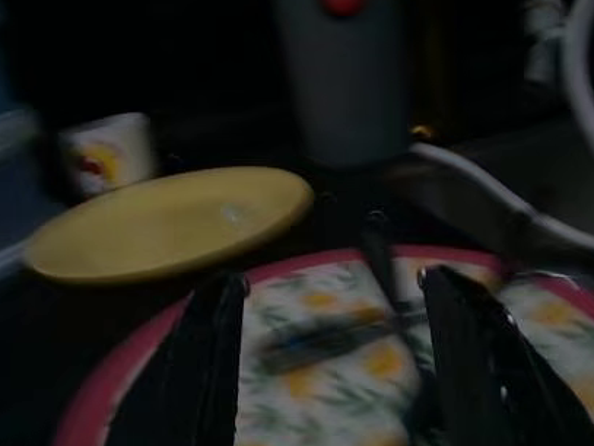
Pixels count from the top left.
Question: From the camera, how far is point (292, 220)? Use centimetres. Tell me briefly.
Answer: 42.4 centimeters from the camera.

Question: Measure point (421, 400) to point (292, 220), straight line. Use centimetres. Tell me briefly.
Answer: My estimate is 21.9 centimeters.

Question: Tell which is farther away: point (307, 315) or point (460, 370). Tell me briefly.
Answer: My answer is point (307, 315).

Question: I'd like the distance from the camera to point (143, 187). Use centimetres. Tell me briefly.
Answer: Roughly 54.2 centimeters.

